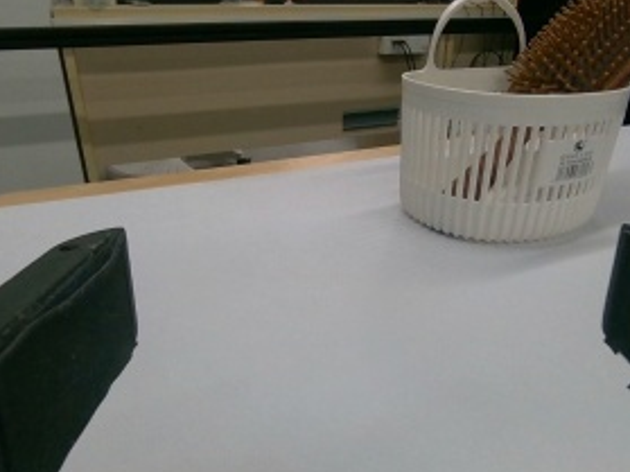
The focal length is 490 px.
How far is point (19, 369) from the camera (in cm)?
6.0
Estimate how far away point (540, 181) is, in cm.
31.0
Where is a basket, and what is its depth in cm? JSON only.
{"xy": [506, 152], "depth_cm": 30.2}
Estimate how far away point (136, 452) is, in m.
0.183
